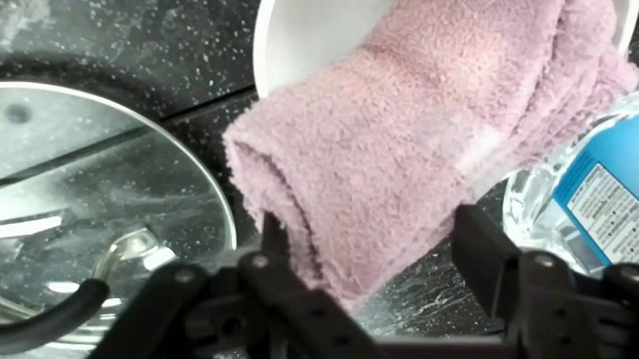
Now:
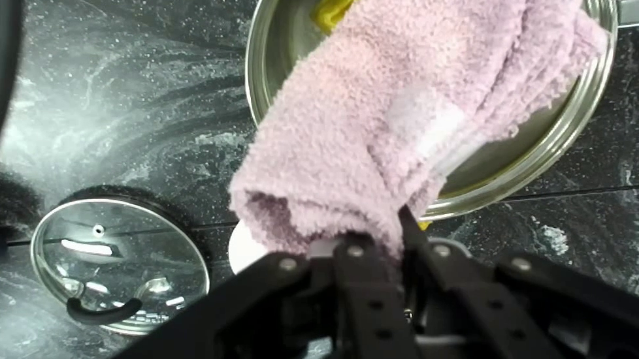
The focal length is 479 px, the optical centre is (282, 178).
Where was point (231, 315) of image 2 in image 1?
on the gripper
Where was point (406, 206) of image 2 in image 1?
moved
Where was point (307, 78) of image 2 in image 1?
moved
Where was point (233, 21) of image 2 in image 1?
out of view
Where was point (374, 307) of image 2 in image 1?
on the gripper
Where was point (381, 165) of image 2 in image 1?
moved
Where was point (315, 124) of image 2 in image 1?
moved
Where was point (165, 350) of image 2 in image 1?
on the gripper
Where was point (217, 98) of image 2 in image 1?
out of view
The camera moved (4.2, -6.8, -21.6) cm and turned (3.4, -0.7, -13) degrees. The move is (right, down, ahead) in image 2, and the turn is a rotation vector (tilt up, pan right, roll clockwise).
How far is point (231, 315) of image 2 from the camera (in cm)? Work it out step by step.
Same point in image 1: it moves with the camera, so can't triangulate
Depth ≈ 10.0 cm
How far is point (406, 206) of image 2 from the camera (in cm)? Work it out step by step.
Same point in image 1: it moved, so can't triangulate
Depth ≈ 15.8 cm
